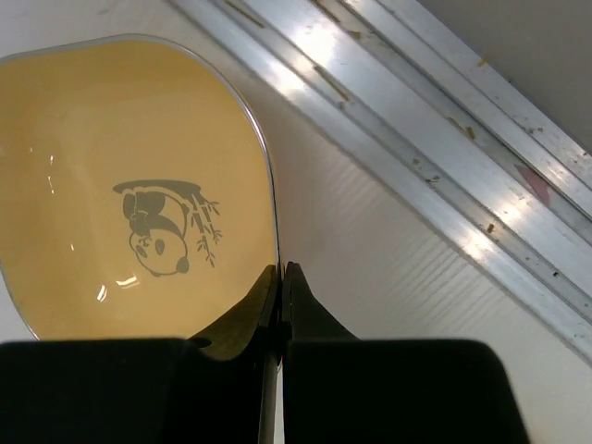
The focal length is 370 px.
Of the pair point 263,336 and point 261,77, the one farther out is point 261,77.
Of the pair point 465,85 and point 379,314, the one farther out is point 379,314.
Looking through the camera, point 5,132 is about 16.4 cm away.
